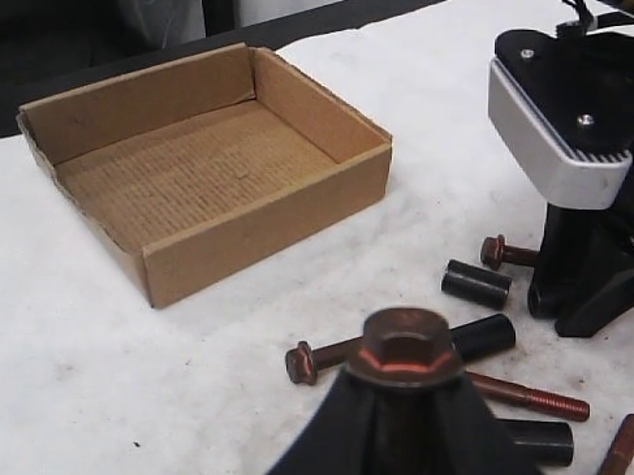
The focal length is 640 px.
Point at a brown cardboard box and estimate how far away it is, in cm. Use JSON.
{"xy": [202, 163], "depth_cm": 40.8}
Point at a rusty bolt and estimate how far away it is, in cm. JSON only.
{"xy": [566, 407], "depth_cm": 28.5}
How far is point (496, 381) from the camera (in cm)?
28.9
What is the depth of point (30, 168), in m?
0.393
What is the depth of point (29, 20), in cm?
200.4
